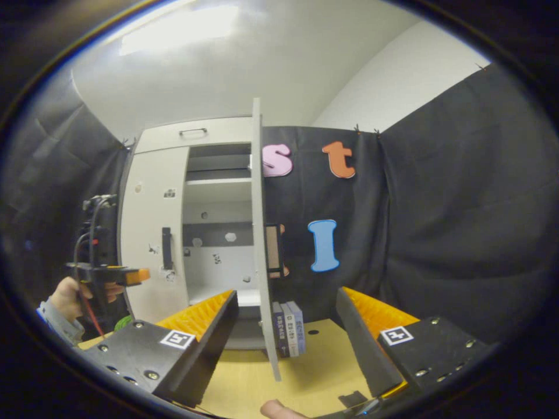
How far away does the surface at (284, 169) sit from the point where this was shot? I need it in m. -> 0.981 m.
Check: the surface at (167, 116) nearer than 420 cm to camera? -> Yep.
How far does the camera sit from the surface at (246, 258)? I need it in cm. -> 79.8 cm.
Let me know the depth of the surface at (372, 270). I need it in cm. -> 88.8 cm.
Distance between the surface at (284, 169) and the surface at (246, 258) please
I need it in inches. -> 21.8 in.
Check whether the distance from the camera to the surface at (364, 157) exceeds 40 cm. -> Yep.
